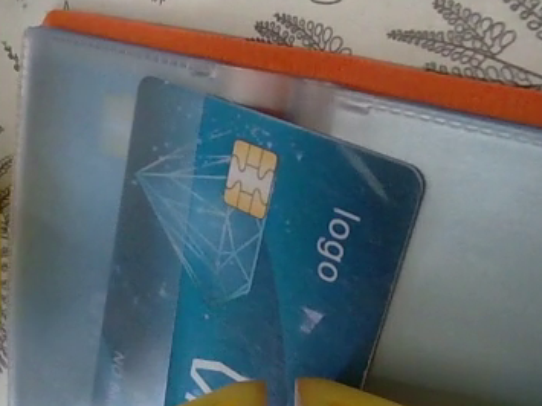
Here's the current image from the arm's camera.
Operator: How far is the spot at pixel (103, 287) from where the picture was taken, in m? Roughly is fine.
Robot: About 0.13 m
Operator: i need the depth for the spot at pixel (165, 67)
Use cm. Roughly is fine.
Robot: About 11 cm
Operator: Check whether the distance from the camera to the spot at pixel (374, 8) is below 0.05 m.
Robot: Nope
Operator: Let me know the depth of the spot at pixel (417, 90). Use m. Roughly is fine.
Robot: About 0.09 m
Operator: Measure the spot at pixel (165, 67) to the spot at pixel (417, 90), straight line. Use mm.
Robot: About 47 mm
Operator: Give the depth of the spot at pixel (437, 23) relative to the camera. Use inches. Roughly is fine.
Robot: About 3 in
